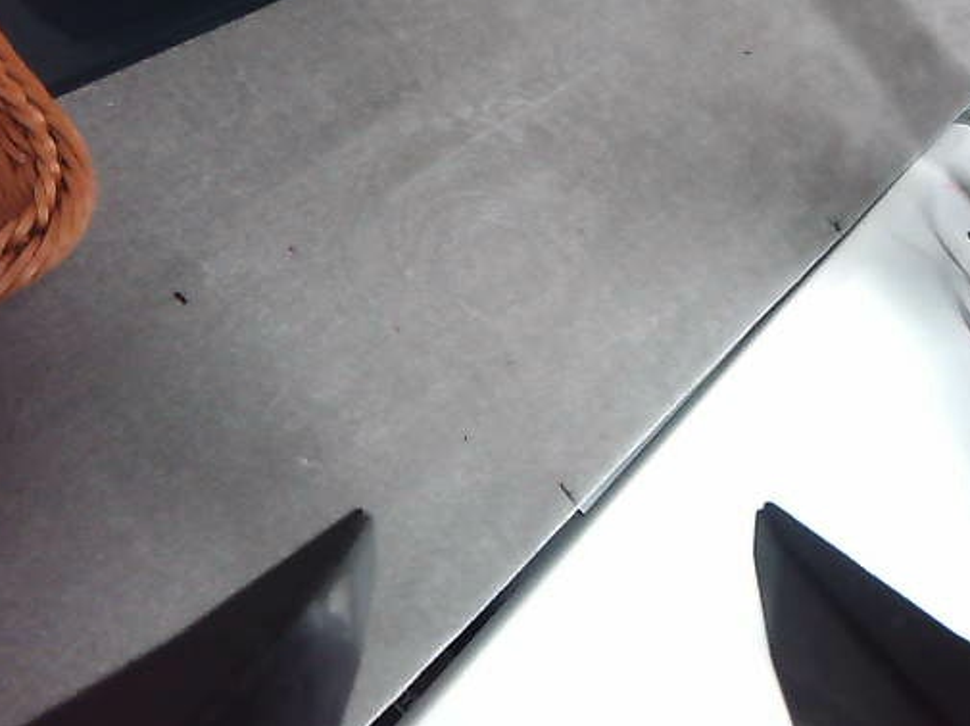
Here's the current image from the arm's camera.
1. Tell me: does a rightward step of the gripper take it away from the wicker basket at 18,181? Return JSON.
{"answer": true}
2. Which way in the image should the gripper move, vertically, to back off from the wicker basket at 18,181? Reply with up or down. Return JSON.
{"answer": "down"}
